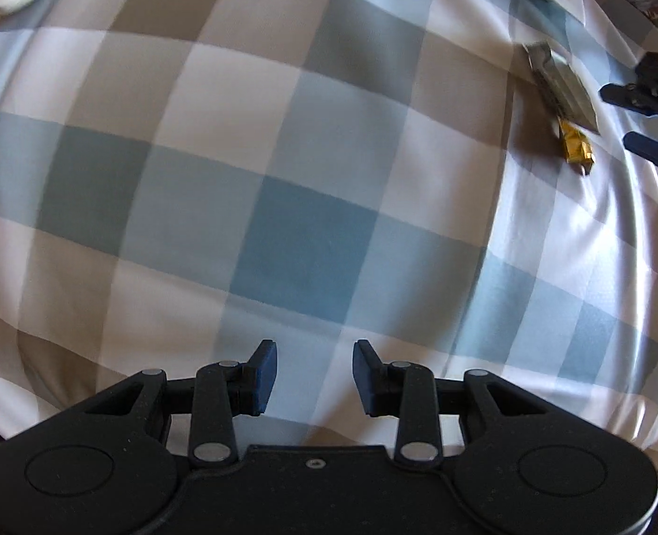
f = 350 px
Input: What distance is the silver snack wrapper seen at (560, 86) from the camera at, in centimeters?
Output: 17.6 cm
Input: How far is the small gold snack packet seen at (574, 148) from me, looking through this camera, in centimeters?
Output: 18.4 cm
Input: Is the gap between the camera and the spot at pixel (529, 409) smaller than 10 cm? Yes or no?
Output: yes
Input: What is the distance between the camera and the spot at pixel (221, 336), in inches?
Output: 6.9 in
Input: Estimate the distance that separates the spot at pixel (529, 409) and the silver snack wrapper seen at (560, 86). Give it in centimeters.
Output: 21.8 cm
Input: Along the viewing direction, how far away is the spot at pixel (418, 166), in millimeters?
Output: 184 mm
